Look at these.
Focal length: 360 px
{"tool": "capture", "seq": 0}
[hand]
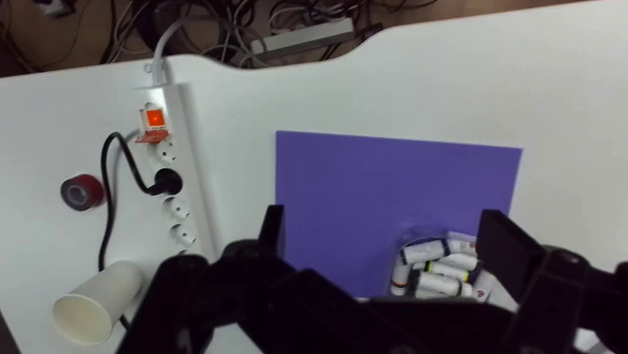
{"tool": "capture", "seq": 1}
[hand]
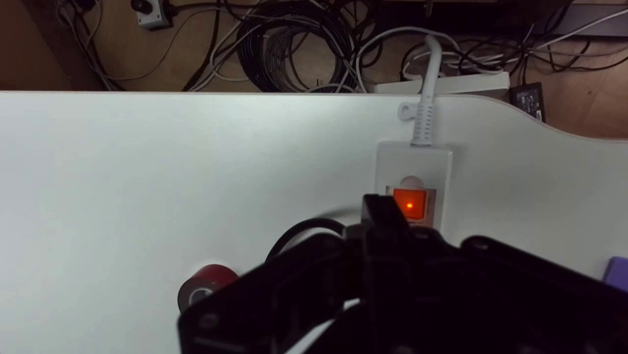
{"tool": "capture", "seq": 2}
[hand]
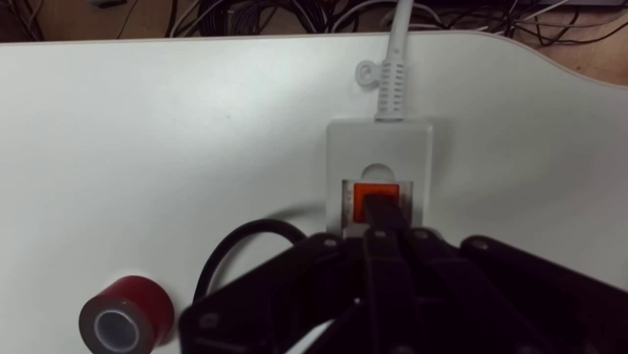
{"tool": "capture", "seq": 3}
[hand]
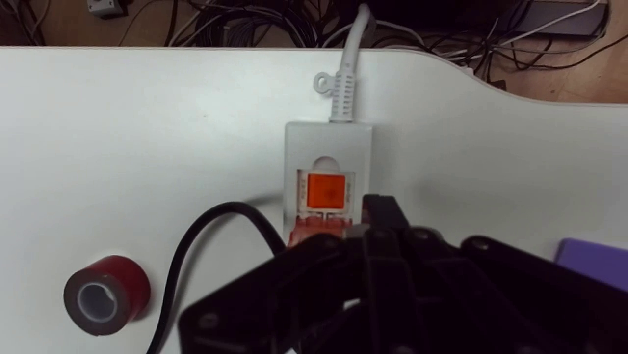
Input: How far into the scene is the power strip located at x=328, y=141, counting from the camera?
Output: Maybe 7.8 in.
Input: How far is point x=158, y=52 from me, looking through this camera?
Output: I'd say 9.4 in.
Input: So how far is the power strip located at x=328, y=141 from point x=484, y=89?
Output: My estimate is 4.0 in.
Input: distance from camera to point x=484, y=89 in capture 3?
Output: Close to 8.5 in.
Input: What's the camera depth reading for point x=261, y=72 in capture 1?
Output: The camera is 40.1 in from point x=261, y=72 in capture 1.
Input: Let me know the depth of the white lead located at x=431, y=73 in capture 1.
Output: That's 10.1 in.
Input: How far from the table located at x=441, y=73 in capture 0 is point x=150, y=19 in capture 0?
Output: I'd say 42.2 in.
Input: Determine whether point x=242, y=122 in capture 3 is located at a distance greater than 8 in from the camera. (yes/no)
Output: yes
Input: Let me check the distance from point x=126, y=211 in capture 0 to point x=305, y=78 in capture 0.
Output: About 13.6 in.
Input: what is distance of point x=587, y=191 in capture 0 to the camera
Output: It's roughly 18.7 in from the lens.
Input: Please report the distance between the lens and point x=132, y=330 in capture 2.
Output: The camera is 8.9 in from point x=132, y=330 in capture 2.
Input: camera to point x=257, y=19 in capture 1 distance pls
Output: 39.1 in.
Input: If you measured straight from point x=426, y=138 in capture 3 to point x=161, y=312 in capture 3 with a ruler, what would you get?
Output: Best guess: 8.9 in.
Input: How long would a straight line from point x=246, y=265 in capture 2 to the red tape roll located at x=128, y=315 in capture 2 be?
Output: Roughly 3.1 in in a straight line.
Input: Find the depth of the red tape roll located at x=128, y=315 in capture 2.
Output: It's about 8.8 in away.
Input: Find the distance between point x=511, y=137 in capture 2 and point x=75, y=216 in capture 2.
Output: Looks like 10.8 in.
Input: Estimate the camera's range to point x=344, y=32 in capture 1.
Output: Estimated at 37.0 in.
